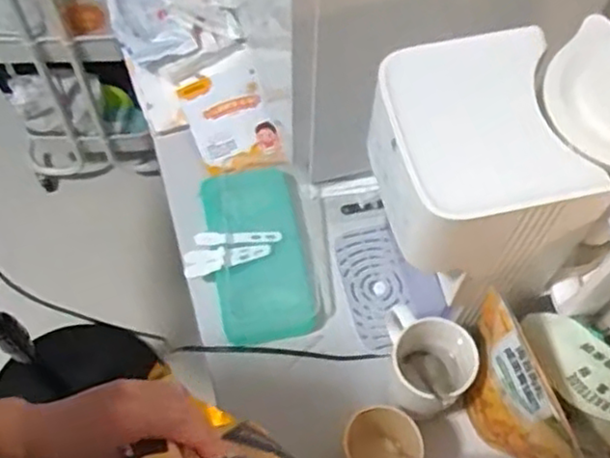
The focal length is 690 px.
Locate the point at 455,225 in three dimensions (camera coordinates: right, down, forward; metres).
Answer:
(0.109, -0.001, 0.505)

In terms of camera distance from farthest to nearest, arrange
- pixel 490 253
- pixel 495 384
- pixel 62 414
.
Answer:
pixel 495 384 → pixel 490 253 → pixel 62 414

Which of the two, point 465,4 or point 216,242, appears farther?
point 216,242

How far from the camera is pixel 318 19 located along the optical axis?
1.996 ft

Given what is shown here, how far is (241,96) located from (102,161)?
808mm

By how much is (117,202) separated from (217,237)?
1011 millimetres

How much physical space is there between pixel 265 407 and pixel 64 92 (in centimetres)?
93.4

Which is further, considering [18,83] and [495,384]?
[18,83]

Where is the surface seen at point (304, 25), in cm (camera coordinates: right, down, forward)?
(0.0, -17.0, 61.4)

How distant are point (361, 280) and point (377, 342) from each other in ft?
0.244

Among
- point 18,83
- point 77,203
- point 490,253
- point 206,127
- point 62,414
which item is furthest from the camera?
point 77,203

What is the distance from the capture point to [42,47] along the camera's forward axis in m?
1.289

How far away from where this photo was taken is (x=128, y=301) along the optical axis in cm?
189.3

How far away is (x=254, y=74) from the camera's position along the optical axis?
2.923 ft

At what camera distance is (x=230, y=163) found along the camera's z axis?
0.839 metres

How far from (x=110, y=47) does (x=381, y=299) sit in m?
0.783

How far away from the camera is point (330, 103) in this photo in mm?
710

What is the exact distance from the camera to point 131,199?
170.4 cm

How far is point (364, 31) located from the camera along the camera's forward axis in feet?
2.089

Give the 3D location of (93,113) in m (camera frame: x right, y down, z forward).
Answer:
(-0.438, -0.233, 1.479)

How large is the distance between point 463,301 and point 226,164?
0.348m

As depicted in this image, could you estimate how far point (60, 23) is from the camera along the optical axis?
126.2 cm

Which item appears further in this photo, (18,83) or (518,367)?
(18,83)
